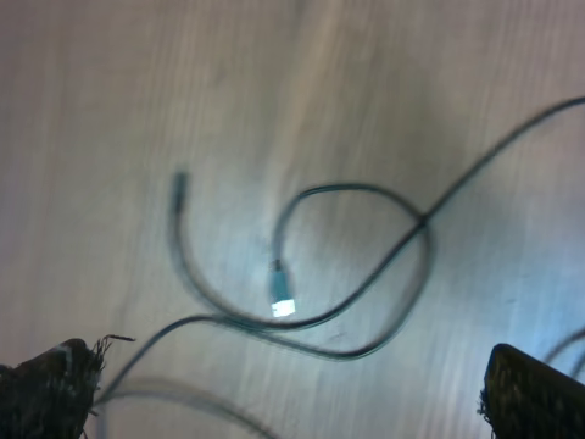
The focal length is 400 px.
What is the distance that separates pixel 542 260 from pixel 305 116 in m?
0.236

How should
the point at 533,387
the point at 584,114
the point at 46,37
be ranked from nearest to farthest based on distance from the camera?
the point at 533,387, the point at 584,114, the point at 46,37

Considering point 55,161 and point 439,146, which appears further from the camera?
point 55,161

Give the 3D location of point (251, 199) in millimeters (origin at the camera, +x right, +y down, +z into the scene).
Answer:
(-36, -18, 347)

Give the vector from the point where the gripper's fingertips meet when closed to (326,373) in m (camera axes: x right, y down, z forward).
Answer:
(0.029, 0.102, 0.254)

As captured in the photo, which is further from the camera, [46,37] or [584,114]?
[46,37]

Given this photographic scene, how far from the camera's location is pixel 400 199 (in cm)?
33.7

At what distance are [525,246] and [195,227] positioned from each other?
28.4cm

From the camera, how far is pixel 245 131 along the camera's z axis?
0.345 metres

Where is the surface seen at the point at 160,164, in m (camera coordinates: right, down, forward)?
(-0.118, -0.049, 0.352)

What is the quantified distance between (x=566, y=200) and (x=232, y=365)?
1.049 feet

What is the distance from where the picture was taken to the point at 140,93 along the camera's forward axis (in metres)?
0.351

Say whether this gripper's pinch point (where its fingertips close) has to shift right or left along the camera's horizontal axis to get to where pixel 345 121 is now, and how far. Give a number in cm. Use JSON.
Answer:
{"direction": "right", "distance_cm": 4.5}

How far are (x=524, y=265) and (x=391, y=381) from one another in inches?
5.94

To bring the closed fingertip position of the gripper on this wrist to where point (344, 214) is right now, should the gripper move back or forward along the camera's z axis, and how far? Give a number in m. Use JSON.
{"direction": "forward", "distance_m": 0.247}

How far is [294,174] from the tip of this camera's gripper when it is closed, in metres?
0.259

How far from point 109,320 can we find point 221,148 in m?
0.187

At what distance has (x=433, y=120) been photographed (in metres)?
0.332

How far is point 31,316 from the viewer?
36.8cm

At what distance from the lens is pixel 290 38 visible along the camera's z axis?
13.33 inches

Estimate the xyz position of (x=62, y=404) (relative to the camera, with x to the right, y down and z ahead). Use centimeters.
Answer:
(-4.9, 3.9, 8.3)

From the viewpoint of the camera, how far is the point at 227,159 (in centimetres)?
34.7

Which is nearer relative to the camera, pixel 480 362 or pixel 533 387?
pixel 533 387

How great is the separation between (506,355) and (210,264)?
0.292m

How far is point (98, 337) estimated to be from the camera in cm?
36.3

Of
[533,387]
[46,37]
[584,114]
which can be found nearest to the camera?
[533,387]

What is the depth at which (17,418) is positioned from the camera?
7.1cm
